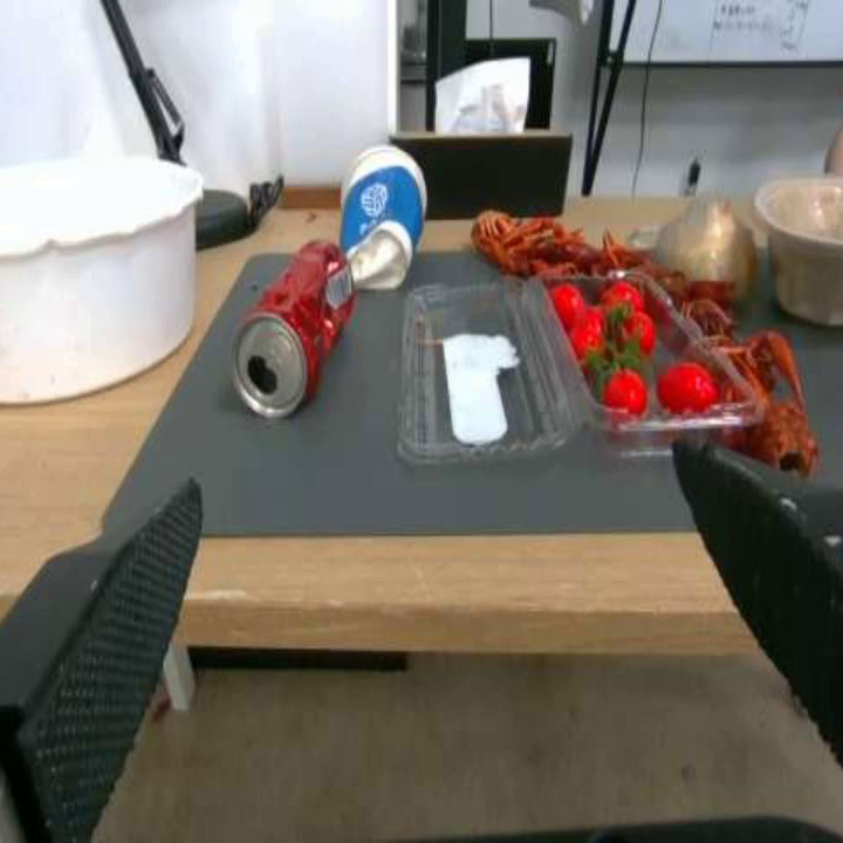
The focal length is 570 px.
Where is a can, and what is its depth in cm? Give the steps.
Pixel: (384, 185)
Opposite edges: (342, 217), (424, 217)
Size in pixels = 424 - 342 = 82 px
True size ≈ 8.3 cm
Depth = focal length * true size / size in pixels = 570 * 8.3 / 82 = 57.7 cm
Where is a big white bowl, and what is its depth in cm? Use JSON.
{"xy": [45, 276], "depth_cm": 35.7}
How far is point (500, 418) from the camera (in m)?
0.364
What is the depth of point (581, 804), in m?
1.006
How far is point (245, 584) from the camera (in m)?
0.271
